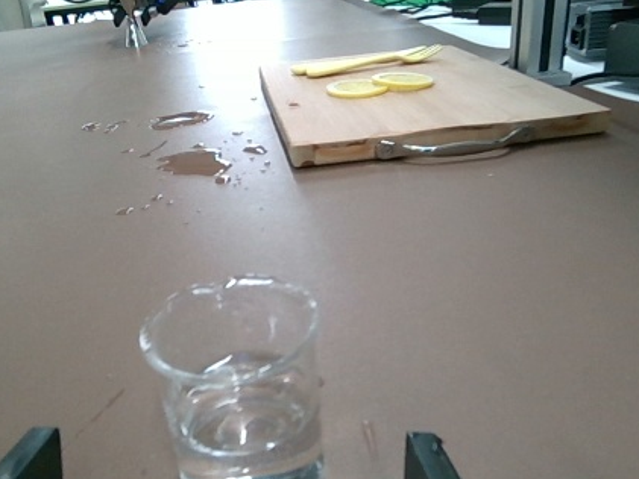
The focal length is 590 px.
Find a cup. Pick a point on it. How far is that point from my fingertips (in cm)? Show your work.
Where the fingertips would meet: at (238, 443), depth ≈ 16.4 cm
Cup: at (228, 344), depth ≈ 24.6 cm
Forward = object depth - fingertip depth = 24.6 - 16.4 = 8.2 cm
Right of the fingertips ≈ -1.0 cm
Down from the fingertips ≈ -1.2 cm
Total distance = √(forward² + right² + down²) = √(8.2² + (-1.0)² + (-1.2)²) = 8.3 cm
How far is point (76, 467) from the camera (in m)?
0.194
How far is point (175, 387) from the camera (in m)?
0.218
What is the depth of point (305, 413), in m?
0.205
